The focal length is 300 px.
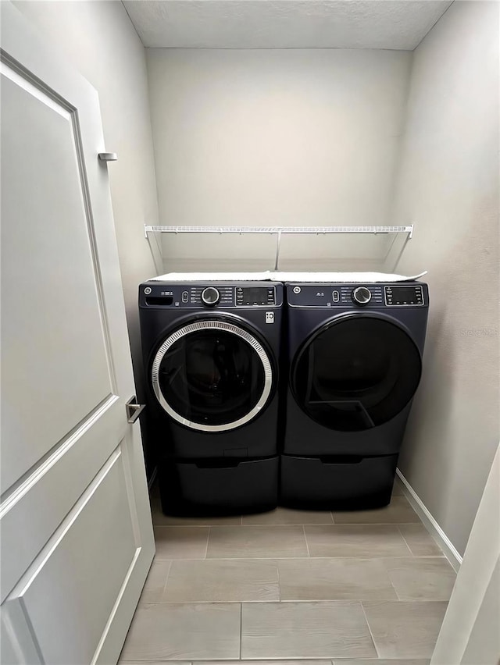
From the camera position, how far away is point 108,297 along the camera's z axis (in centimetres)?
93

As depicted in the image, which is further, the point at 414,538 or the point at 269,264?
the point at 269,264

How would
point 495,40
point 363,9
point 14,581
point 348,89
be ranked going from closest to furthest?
point 14,581, point 495,40, point 363,9, point 348,89

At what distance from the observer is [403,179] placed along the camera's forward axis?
1754 mm

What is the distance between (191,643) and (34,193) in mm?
1476

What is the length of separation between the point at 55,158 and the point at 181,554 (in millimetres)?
1574

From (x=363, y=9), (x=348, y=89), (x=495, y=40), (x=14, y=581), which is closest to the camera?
(x=14, y=581)

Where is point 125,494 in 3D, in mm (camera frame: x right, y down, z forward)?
(-437, 569, 1060)

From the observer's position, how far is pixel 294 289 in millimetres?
1304

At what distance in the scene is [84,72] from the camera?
3.55ft

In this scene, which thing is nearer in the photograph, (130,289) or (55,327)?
(55,327)

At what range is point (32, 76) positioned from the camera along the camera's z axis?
0.62 metres

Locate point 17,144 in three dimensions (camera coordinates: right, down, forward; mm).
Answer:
(-451, -364, 585)

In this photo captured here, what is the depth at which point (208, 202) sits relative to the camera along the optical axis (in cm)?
187

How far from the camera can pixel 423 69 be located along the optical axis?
1572 millimetres

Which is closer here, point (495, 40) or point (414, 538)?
point (495, 40)

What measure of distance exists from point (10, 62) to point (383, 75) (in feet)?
6.18

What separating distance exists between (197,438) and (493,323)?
1.30m

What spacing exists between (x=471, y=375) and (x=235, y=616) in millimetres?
1321

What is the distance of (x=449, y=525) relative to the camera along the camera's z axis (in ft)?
4.45

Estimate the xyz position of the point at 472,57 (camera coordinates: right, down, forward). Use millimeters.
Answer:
(901, -1116, 1224)

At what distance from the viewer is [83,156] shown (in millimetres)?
810

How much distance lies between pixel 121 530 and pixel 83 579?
0.75 ft
